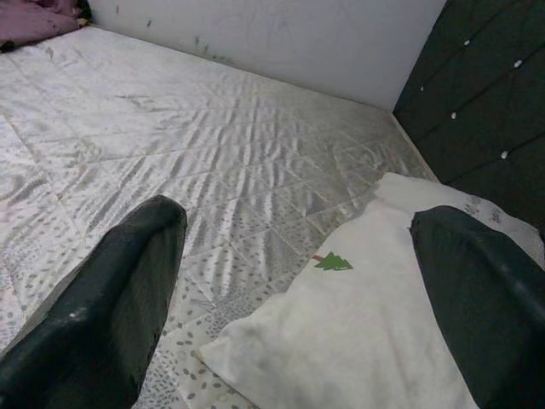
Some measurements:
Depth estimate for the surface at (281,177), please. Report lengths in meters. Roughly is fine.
0.80
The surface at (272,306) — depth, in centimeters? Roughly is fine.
40
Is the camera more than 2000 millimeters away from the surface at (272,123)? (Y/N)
N
